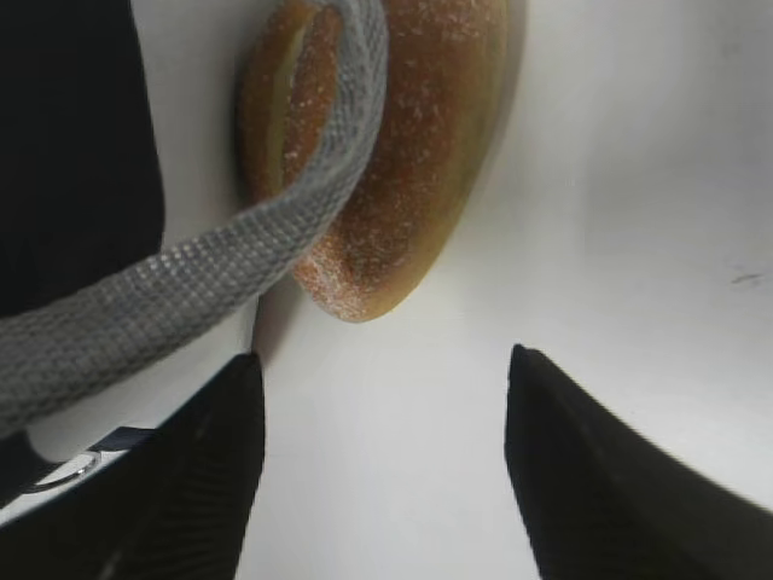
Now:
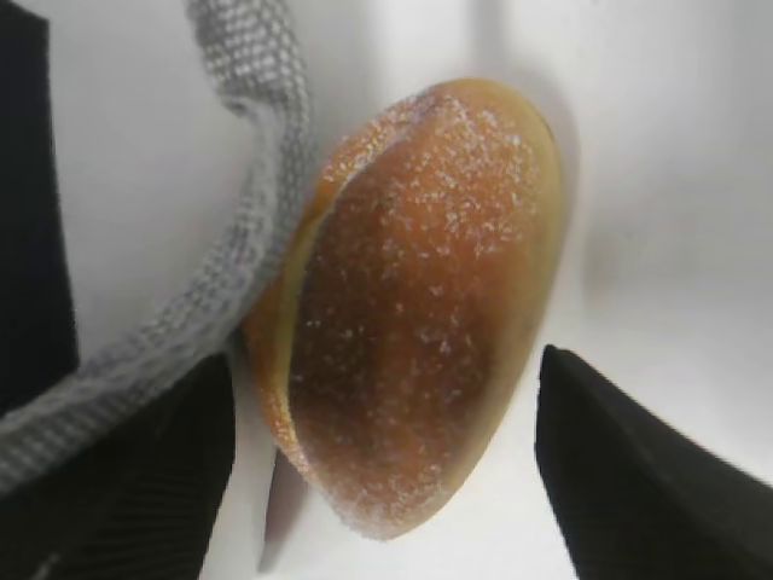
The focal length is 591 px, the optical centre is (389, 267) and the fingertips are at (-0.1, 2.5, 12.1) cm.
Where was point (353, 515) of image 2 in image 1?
[336, 279]
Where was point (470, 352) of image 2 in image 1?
[437, 121]
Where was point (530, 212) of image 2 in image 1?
[485, 18]
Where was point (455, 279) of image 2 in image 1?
[426, 56]
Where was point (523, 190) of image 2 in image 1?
out of view
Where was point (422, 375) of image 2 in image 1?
[399, 135]
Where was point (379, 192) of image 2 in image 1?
out of view
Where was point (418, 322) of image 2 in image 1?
[396, 88]
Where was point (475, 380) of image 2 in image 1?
[440, 147]
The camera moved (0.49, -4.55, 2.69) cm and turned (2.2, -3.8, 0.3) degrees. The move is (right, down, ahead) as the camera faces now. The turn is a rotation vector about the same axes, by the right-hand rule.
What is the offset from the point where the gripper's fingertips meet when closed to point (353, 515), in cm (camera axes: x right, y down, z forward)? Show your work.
Same point in image 1: (336, 279)
Lens distortion: small
Corrected for the turn = (336, 279) rotated by (-2.2, 3.8, -0.3) degrees = (375, 302)
Parallax in y = 302 - 515 = -213 px
Pixels from centre = 302 - 267 = 35 px
Depth = (focal length * move down - pixels from centre * move ahead) / parallax = (591 * (-4.55) - 35 * 2.69) / (-213) = (-2689.05 - 94.15) / (-213) = -2783.2 / (-213) = 13.1 cm
Right of the camera = (x - centre x) * depth / focal length = (353 - 389) * 13.1 / 591 = -0.8 cm
Down from the camera = (y - centre y) * depth / focal length = (515 - 267) * 13.1 / 591 = 5.5 cm
From the fingertips = (right, down, depth) - fingertips = (-0.8, 5.5, 13.1) - (-0.1, 2.5, 12.1) = (-0.7, 3.0, 1.0) cm
Is that point where the fingertips would close? no
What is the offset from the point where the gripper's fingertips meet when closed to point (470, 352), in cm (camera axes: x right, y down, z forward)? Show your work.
Same point in image 1: (437, 121)
Lens distortion: small
Corrected for the turn = (437, 121) rotated by (-2.2, 3.8, -0.3) degrees = (475, 144)
Parallax in y = 144 - 352 = -208 px
Pixels from centre = 144 - 267 = -123 px
Depth = (focal length * move down - pixels from centre * move ahead) / parallax = (591 * (-4.55) - (-123) * 2.69) / (-208) = (-2689.05 - (-330.87)) / (-208) = -2358.18 / (-208) = 11.3 cm
Right of the camera = (x - centre x) * depth / focal length = (470 - 389) * 11.3 / 591 = 1.5 cm
Down from the camera = (y - centre y) * depth / focal length = (352 - 267) * 11.3 / 591 = 1.6 cm
From the fingertips = (right, down, depth) - fingertips = (1.5, 1.6, 11.3) - (-0.1, 2.5, 12.1) = (1.6, -0.9, -0.8) cm
Is that point where the fingertips would close? maybe
